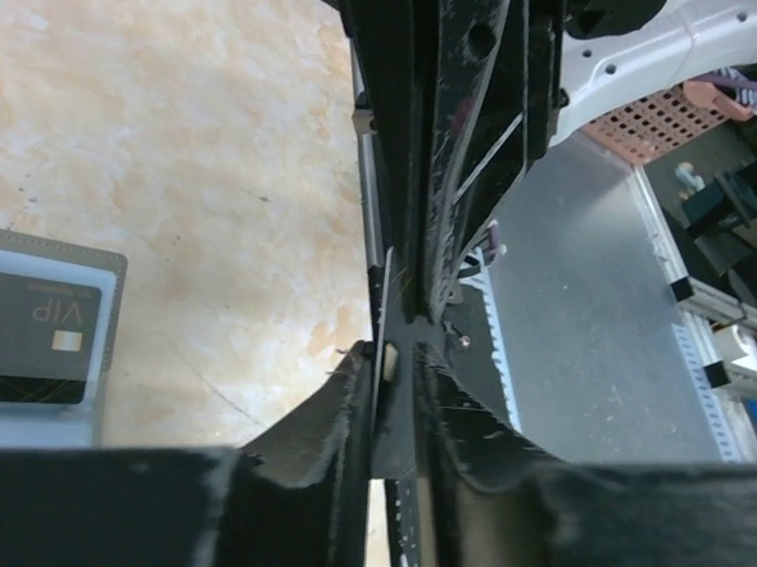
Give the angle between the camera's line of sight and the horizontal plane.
about 43°
